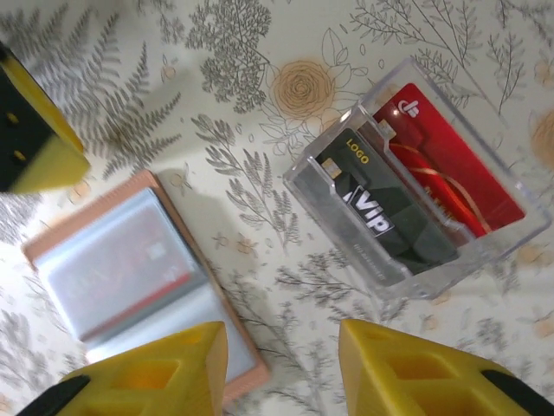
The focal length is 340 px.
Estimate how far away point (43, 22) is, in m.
0.235
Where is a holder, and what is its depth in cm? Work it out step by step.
Position in the image: (238, 347)
Opposite edges: (85, 346), (211, 272)
Span in pixels = √((211 - 85)² + (346 - 272)²) = 146 px
Actual span ≈ 9.6 cm
Distance = focal length × actual span / span in pixels = 340 × 9.6 / 146 = 22.4 cm
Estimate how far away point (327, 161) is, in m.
0.189
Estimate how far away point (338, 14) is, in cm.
22.4
